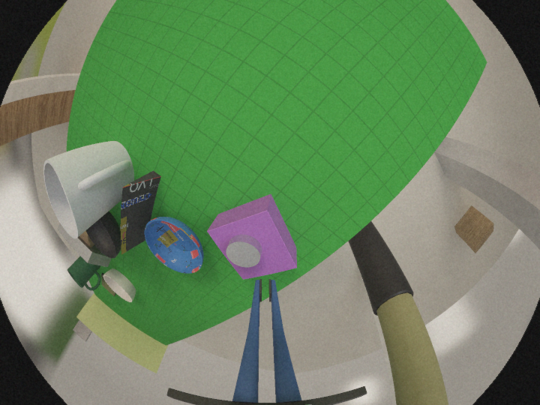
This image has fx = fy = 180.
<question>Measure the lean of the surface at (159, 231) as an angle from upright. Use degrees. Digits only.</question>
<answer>49</answer>
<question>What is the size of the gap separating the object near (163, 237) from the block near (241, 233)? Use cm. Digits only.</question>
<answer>3.0</answer>
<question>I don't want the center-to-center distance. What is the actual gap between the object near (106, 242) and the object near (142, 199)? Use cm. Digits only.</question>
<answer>3.9</answer>
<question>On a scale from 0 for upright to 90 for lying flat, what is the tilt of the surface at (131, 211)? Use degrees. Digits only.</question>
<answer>15</answer>
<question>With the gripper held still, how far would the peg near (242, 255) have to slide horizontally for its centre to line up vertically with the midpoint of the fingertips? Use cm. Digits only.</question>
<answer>2.6</answer>
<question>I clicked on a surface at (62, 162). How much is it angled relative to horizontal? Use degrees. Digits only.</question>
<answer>89</answer>
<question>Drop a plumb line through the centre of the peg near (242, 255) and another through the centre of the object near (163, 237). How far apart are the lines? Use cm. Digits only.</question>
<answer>10.8</answer>
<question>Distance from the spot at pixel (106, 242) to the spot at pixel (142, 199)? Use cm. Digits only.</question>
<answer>21.4</answer>
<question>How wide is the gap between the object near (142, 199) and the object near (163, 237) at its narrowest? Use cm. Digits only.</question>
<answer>1.7</answer>
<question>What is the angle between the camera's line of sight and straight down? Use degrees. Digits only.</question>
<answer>27</answer>
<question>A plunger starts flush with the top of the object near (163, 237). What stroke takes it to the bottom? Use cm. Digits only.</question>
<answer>2.6</answer>
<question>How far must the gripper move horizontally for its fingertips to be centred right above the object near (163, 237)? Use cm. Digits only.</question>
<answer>13.1</answer>
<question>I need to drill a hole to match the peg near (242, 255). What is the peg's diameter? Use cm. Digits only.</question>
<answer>3.5</answer>
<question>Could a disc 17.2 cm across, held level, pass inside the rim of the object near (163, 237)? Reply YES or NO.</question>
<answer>NO.</answer>
